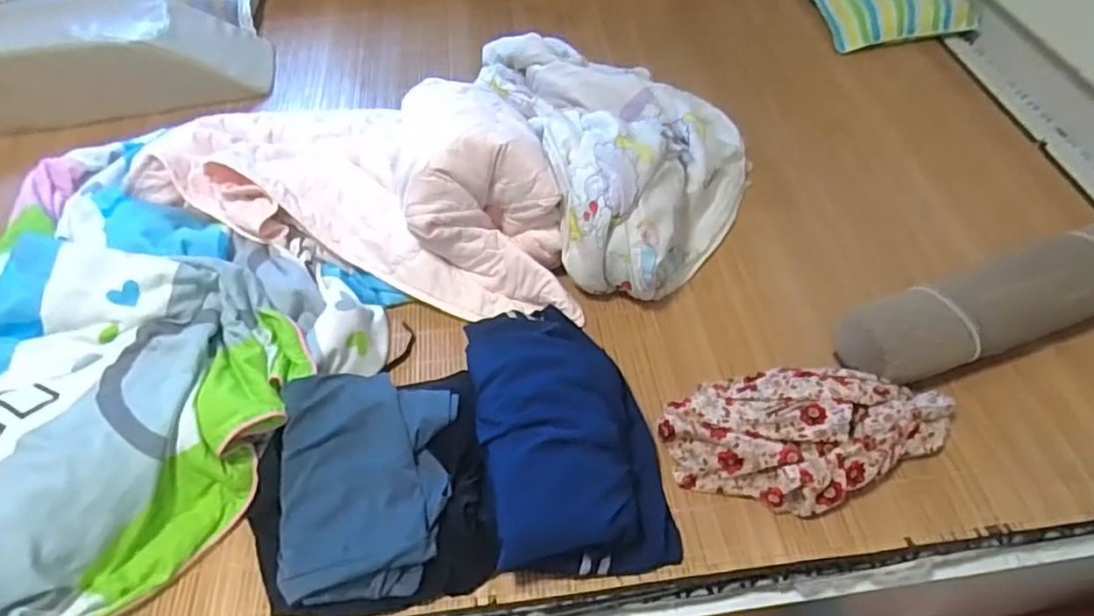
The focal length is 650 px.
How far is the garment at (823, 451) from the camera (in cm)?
75.9
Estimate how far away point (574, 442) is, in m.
0.716
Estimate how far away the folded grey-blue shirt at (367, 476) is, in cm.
73.0
